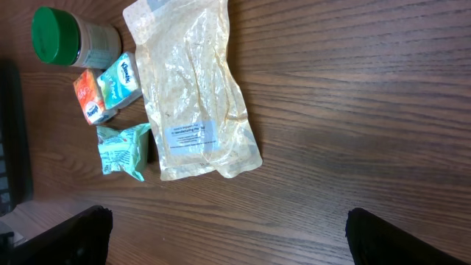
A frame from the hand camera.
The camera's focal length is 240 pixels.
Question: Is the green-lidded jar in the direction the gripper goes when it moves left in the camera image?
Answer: yes

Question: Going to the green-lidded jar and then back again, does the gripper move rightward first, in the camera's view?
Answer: no

